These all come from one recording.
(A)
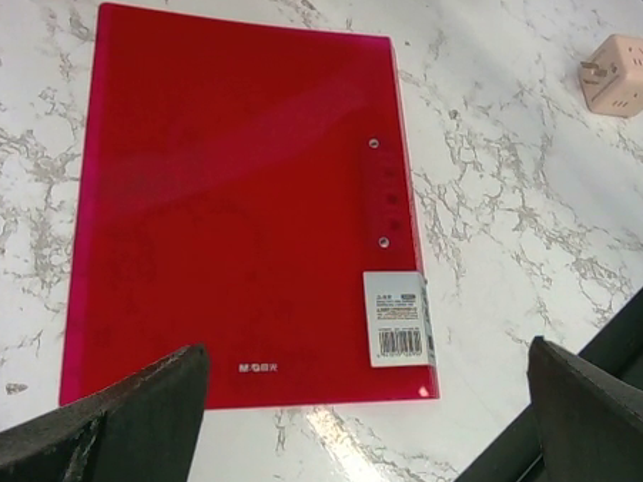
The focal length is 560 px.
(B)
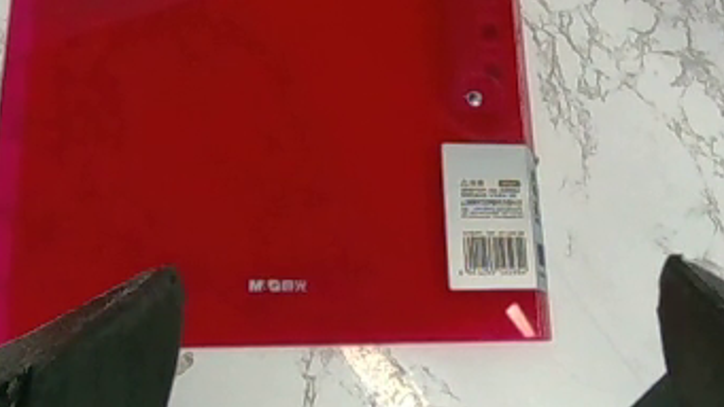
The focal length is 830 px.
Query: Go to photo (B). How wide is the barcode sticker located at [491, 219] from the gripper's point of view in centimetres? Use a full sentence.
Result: The width of the barcode sticker located at [491, 219] is 4.5 centimetres.
